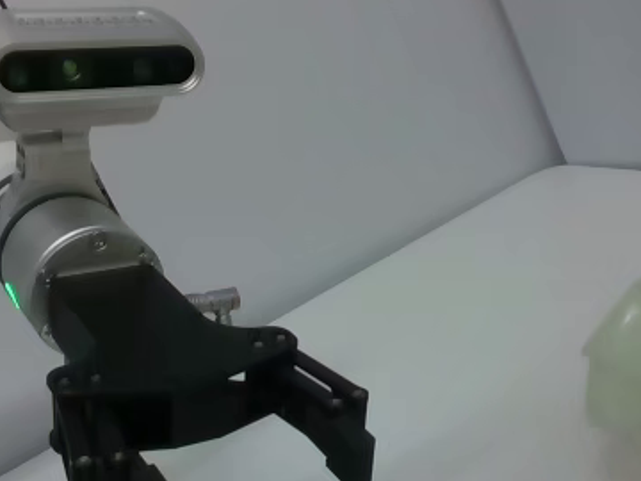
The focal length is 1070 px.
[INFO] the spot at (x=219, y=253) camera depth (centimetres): 86.8
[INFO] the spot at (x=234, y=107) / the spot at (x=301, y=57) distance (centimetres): 6.8
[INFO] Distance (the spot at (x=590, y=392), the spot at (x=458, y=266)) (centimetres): 37.3
